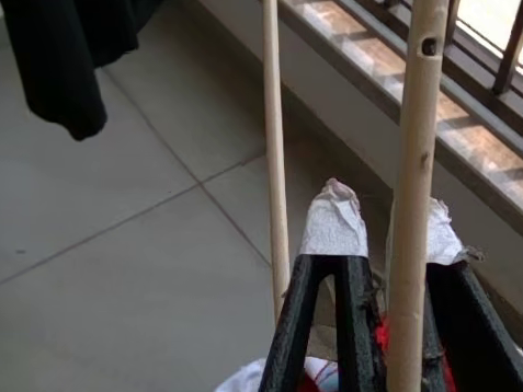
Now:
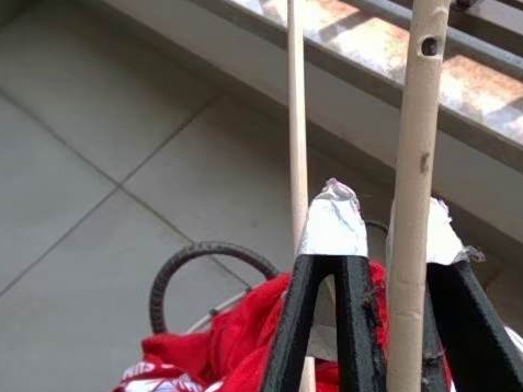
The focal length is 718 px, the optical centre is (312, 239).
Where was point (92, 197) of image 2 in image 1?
[173, 187]
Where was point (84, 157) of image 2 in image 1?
[173, 149]
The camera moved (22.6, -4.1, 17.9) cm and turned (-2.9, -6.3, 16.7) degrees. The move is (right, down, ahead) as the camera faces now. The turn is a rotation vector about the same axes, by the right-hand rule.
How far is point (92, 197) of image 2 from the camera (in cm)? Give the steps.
In image 1: (173, 187)
Lens distortion: small
Without the rotation = (173, 187) rotated by (2.9, 6.3, -16.7) degrees = (238, 182)
Disparity in x = 238 − 92 = 146 px
Pixels from centre = 238 − 312 = -74 px
Depth = (focal length × move right − pixels from centre × move ahead) / disparity = (718 × 22.6 − (-74) × 17.9) / 146 = (16226.8 − (-1324.6)) / 146 = 17551.4 / 146 = 120.2 cm
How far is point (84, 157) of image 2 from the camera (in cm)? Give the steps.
In image 1: (173, 149)
Lens distortion: small
Without the rotation = (173, 149) rotated by (2.9, 6.3, -16.7) degrees = (227, 146)
Disparity in x = 227 − 84 = 143 px
Pixels from centre = 227 − 312 = -85 px
Depth = (focal length × move right − pixels from centre × move ahead) / disparity = (718 × 22.6 − (-85) × 17.9) / 143 = (16226.8 − (-1521.5)) / 143 = 17748.3 / 143 = 124.1 cm
